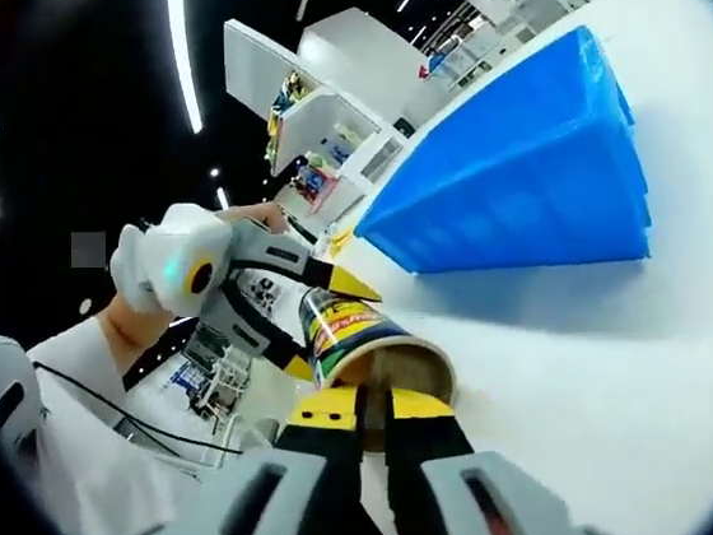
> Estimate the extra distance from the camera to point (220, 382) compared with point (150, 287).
5.008 meters
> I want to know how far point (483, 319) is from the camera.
0.145 meters
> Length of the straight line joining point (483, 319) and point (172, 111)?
3.219 meters
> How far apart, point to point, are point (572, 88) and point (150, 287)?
0.341 meters
